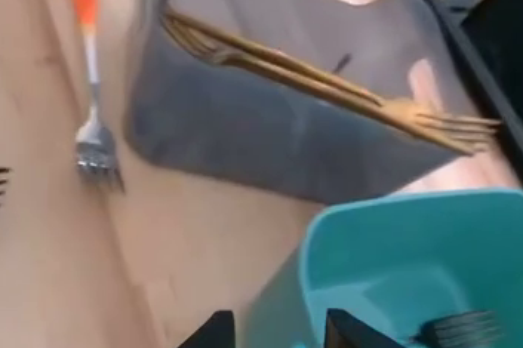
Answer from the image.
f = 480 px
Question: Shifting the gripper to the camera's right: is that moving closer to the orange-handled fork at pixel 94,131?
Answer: no

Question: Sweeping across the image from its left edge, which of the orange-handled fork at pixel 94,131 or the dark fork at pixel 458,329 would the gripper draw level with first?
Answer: the orange-handled fork

